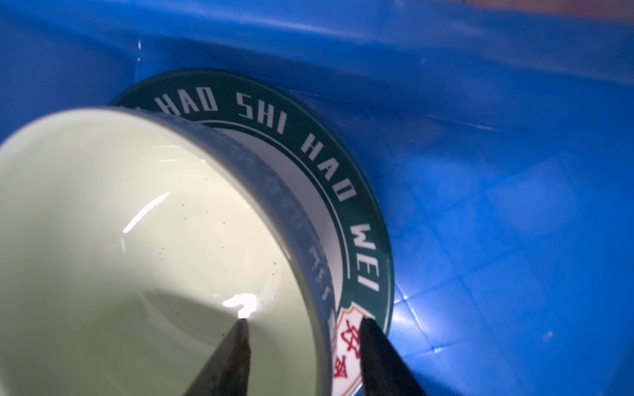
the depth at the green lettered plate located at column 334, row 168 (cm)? 12.2 centimeters
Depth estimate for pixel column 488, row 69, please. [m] 0.064 meters
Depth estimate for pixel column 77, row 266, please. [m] 0.121 meters
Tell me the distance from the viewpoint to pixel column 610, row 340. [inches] 6.0 inches
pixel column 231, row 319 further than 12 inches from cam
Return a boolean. False
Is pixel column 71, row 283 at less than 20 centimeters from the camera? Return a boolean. True
